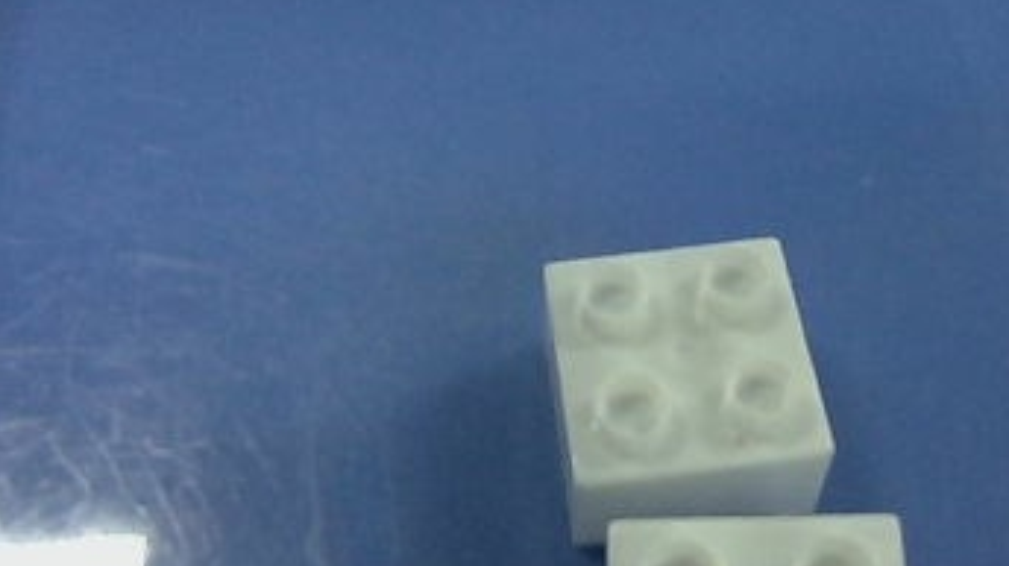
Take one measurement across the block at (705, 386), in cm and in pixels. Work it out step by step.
True size ≈ 3.2 cm
Edges: (559, 404), (813, 374)
Size in the image = √((813 - 559)² + (404 - 374)²) = 256 px
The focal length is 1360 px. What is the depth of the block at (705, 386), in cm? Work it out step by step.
Distance = focal length × true size / size in the image = 1360 × 3.2 / 256 = 17.0 cm
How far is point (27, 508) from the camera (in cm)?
17.4
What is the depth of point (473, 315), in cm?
19.5
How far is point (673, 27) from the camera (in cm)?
23.1
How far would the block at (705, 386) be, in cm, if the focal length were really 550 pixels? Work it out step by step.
Distance = focal length × true size / size in the image = 550 × 3.2 / 256 = 6.9 cm
